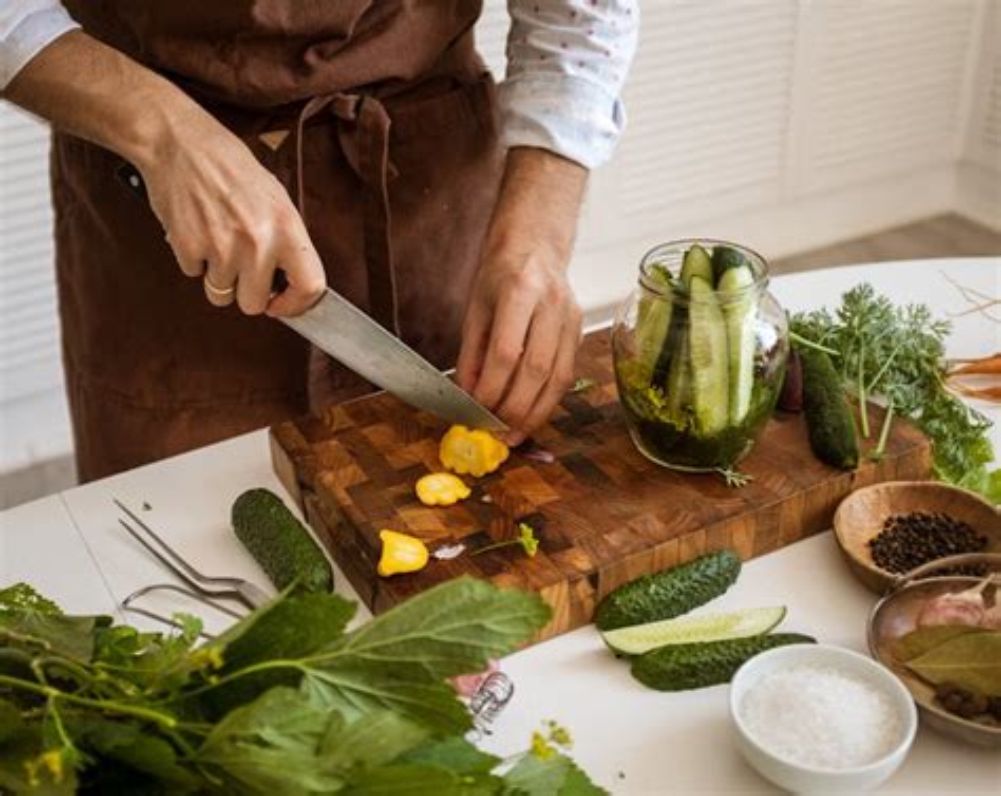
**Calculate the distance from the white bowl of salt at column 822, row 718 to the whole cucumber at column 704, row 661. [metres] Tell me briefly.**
Roughly 0.09 metres.

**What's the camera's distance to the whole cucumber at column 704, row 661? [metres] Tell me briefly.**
1.26 metres, roughly.

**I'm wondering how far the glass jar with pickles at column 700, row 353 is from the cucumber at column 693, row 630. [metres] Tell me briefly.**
Around 0.19 metres.

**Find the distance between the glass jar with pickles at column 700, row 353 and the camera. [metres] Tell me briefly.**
Somewhere near 1.37 metres.

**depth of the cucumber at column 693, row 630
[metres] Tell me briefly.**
Looks like 1.30 metres.

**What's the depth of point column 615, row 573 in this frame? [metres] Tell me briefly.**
Approximately 1.32 metres.

